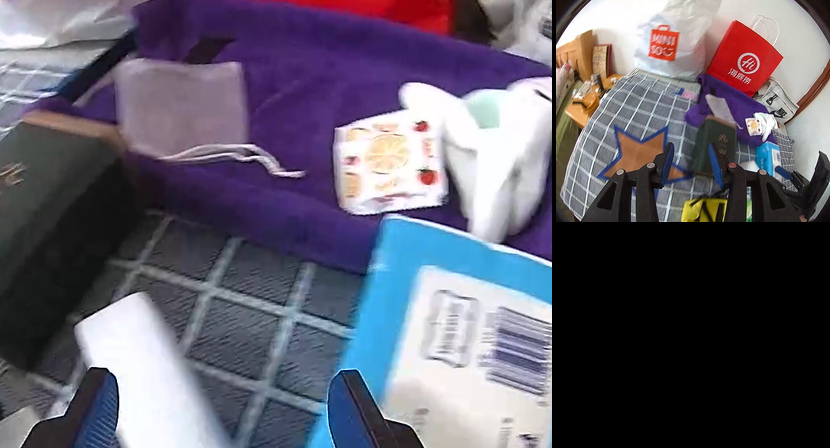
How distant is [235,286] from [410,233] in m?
0.095

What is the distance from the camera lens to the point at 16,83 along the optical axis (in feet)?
1.215

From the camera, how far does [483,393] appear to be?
139 mm

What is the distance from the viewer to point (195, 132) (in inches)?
11.64

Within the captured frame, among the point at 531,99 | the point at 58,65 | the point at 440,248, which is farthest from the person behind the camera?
the point at 58,65

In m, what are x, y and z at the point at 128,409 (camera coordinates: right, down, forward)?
(-0.049, 0.062, 0.145)

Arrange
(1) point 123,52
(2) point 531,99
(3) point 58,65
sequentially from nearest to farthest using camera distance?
(2) point 531,99 < (1) point 123,52 < (3) point 58,65

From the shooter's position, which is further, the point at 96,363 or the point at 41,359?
the point at 41,359

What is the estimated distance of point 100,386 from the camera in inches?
3.79

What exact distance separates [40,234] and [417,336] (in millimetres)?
160

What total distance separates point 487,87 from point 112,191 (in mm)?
275

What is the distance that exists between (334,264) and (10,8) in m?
0.364

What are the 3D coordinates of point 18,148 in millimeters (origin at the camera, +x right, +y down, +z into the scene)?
(-134, -42, 219)

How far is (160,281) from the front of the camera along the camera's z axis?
237mm

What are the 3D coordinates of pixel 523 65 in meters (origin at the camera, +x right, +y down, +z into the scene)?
(0.189, -0.121, 0.307)

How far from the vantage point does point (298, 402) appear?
0.196 m

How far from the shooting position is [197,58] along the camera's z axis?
0.366 meters

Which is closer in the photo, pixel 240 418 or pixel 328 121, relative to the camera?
pixel 240 418

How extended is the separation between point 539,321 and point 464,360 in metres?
0.037

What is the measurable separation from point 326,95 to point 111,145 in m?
0.167

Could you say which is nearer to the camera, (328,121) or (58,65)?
(328,121)

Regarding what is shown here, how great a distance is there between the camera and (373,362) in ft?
0.488

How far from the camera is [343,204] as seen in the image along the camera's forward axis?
26.2 cm
